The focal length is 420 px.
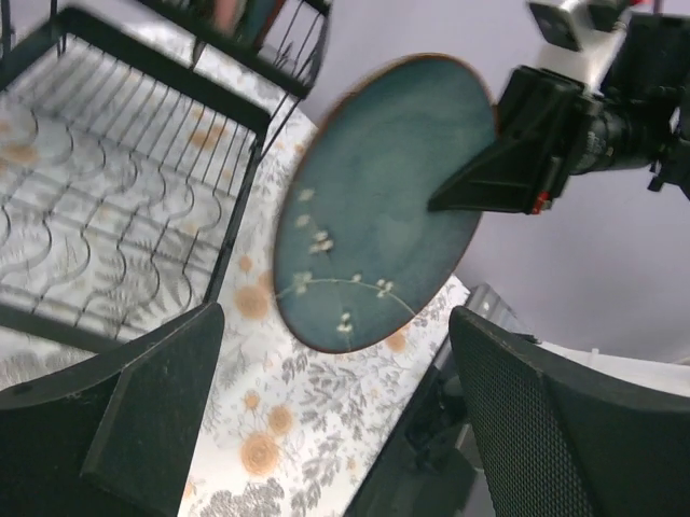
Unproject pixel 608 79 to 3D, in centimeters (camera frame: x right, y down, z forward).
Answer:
(21.0, -14.2, 32.3)

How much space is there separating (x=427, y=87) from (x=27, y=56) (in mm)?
490

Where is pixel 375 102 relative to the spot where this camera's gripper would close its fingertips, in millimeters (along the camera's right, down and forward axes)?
(22, -102, 73)

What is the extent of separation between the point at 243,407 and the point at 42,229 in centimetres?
27.6

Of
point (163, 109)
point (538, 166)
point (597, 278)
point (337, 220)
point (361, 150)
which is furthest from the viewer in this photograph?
point (597, 278)

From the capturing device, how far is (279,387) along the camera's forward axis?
48.1cm

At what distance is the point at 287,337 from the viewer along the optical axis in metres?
0.521

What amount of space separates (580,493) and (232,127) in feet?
2.241

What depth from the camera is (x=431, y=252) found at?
0.342 metres

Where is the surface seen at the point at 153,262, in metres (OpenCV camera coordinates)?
(-0.210, 0.000, 0.483)

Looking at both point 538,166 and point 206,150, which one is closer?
point 538,166

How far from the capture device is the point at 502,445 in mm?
100

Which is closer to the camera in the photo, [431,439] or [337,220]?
[337,220]

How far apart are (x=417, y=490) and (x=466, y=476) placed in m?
0.085

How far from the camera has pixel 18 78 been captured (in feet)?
1.541

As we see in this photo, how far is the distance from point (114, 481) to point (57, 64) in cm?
64.6

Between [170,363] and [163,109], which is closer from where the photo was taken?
[170,363]

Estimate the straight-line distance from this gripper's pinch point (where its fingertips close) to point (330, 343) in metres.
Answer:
0.154

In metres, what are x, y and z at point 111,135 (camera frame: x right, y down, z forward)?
(-0.291, -0.165, 0.542)

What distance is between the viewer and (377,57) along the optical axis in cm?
71.4

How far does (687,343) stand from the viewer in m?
0.674

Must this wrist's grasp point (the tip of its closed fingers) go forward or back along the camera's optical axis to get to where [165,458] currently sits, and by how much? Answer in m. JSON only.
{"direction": "back", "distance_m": 0.047}

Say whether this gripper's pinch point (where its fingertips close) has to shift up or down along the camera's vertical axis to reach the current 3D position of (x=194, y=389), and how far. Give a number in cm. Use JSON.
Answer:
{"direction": "down", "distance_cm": 1.9}

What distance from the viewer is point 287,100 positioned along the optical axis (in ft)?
2.603

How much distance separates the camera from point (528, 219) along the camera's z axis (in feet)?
2.349

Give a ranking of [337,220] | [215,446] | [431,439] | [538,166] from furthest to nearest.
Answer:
[431,439]
[215,446]
[538,166]
[337,220]

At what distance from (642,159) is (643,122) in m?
0.029
